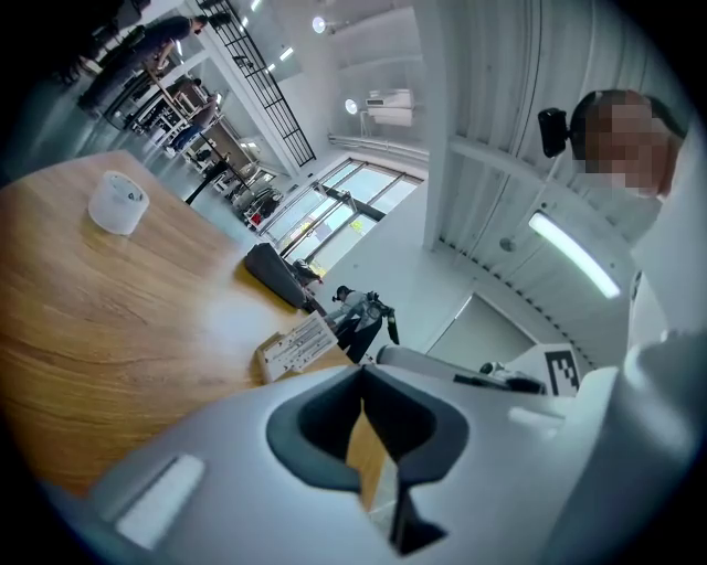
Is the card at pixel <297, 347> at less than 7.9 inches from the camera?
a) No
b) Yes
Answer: a
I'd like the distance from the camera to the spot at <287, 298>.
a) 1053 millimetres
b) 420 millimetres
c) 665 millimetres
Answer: c
